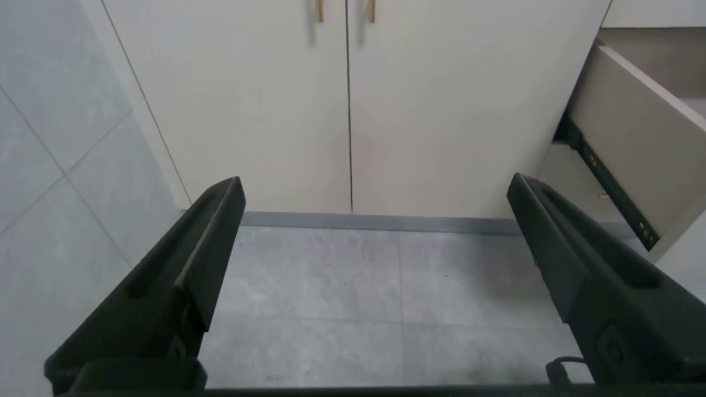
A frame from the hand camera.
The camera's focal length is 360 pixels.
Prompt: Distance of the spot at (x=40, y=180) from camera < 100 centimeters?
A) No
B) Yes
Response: B

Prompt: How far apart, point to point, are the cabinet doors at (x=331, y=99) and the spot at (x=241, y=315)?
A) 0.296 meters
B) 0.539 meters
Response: B

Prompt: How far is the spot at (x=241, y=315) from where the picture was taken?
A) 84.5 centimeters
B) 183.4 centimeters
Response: A

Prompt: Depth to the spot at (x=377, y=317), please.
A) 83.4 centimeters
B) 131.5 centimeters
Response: A

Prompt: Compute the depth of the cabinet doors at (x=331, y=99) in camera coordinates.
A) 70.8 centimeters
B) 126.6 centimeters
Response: A

